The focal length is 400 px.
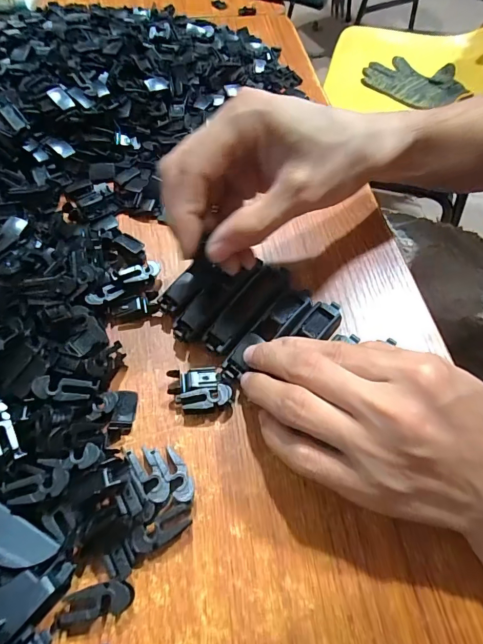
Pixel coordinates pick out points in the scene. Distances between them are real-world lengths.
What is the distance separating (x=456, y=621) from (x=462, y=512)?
5.7 cm

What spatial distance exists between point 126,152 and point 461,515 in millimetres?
307

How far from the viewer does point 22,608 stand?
16.7 centimetres

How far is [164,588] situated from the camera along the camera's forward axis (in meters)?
0.186

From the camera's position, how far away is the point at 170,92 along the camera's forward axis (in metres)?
0.319

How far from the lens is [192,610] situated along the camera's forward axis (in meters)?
0.183

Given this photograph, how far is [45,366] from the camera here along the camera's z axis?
204 mm

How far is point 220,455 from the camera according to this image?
210 mm

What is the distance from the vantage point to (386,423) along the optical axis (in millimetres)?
152

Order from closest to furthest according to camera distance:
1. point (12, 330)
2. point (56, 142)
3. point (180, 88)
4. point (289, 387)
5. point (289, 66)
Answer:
point (289, 387), point (12, 330), point (56, 142), point (180, 88), point (289, 66)

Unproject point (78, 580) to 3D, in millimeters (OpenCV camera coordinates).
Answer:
(-70, 109, 187)

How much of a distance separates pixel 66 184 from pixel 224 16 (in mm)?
309

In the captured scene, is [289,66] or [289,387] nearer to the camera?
[289,387]

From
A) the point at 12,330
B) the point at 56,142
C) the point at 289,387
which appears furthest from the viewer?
the point at 56,142

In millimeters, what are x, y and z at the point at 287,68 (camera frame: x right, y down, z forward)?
(47, -257, 372)

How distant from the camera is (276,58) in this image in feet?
1.245

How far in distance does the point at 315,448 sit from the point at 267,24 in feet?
1.527

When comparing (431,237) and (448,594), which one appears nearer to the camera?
(448,594)

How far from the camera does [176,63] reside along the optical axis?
1.074 ft

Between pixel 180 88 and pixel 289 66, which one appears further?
pixel 289 66

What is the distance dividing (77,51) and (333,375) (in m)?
0.338

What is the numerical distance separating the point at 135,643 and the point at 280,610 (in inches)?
2.37

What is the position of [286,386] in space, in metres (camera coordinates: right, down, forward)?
(0.020, 0.025, 0.174)
